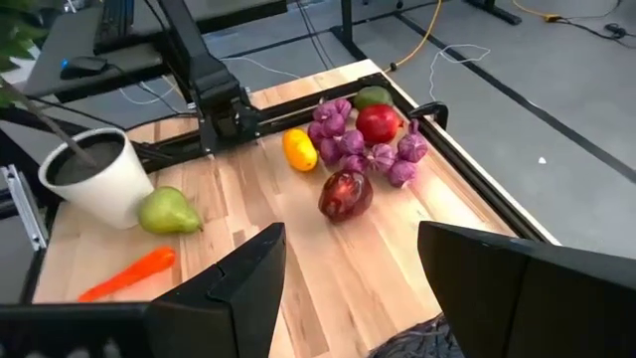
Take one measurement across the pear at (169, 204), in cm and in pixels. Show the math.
Physical size ~ 7.6 cm
Opposite edges: (169, 187), (169, 233)
Size in pixels = 233 - 187 = 46 px
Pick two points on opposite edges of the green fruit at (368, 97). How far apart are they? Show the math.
Physical size ~ 7.6 cm
Opposite edges: (353, 100), (390, 94)
Size in pixels = sqrt((390 - 353)**2 + (100 - 94)**2) = 37 px
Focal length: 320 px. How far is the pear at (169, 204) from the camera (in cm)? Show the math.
Distance from the camera = focal length * physical size / size in pixels = 320 * 7.6 / 46 = 52.9 cm
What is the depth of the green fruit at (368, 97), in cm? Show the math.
Distance from the camera = focal length * physical size / size in pixels = 320 * 7.6 / 37 = 65.7 cm
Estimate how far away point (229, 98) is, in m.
0.626
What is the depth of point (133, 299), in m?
0.475
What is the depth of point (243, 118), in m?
0.684
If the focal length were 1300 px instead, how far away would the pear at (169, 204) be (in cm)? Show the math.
Distance from the camera = focal length * physical size / size in pixels = 1300 * 7.6 / 46 = 214.8 cm
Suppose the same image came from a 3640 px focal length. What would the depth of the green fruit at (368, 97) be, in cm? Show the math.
Distance from the camera = focal length * physical size / size in pixels = 3640 * 7.6 / 37 = 747.7 cm
